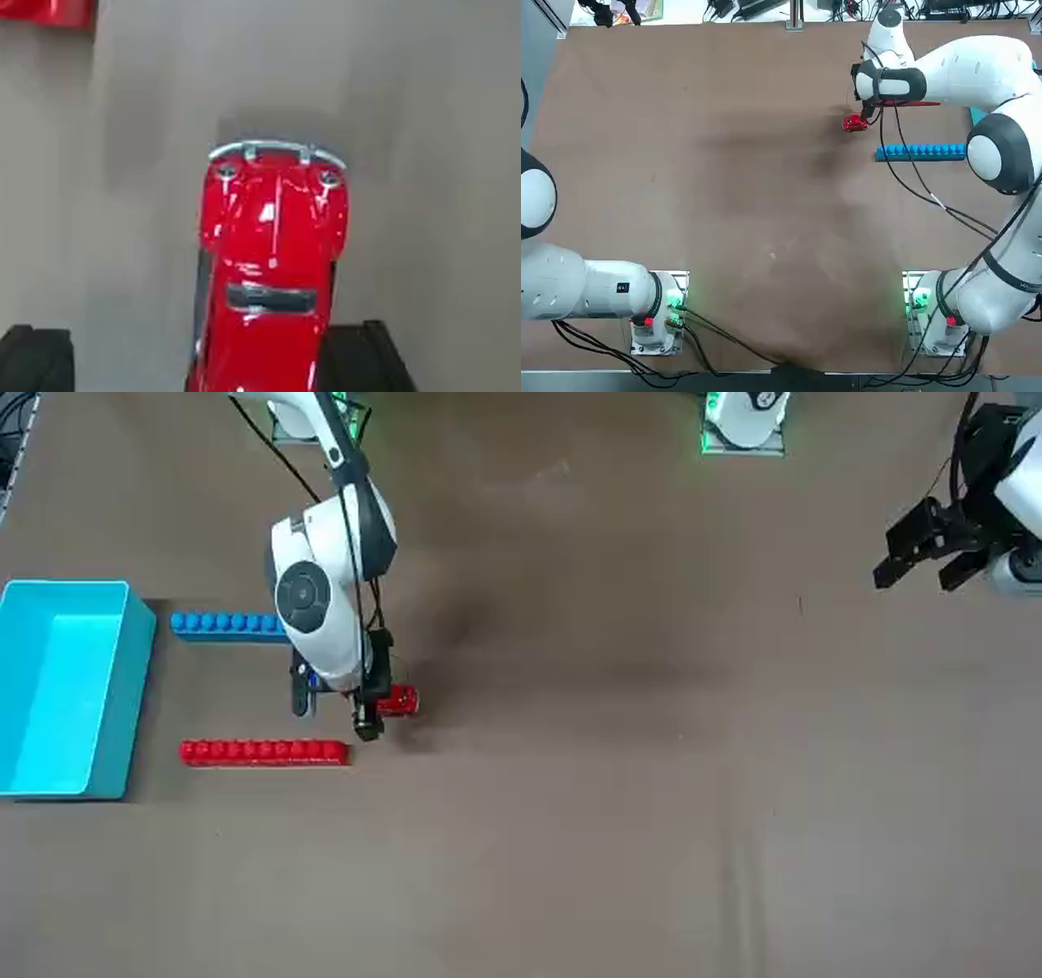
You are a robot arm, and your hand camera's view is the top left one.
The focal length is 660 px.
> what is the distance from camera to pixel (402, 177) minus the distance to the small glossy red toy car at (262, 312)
It's 30 millimetres deeper.
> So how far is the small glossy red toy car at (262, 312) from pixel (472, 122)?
It's about 94 millimetres.
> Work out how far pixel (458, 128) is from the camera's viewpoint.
I'd estimate 218 millimetres.
